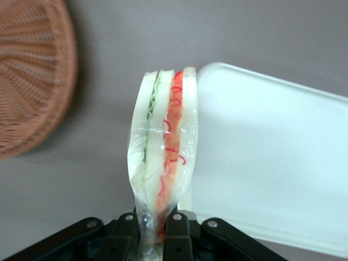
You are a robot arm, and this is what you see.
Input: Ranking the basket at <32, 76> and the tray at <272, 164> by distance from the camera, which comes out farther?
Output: The tray
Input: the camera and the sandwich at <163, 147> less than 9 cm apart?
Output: No
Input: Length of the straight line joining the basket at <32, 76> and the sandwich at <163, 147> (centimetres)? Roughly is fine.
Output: 26 cm
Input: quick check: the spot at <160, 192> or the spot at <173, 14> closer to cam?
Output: The spot at <160, 192>
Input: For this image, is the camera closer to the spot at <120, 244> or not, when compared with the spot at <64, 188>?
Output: Yes
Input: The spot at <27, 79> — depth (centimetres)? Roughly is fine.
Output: 29 cm
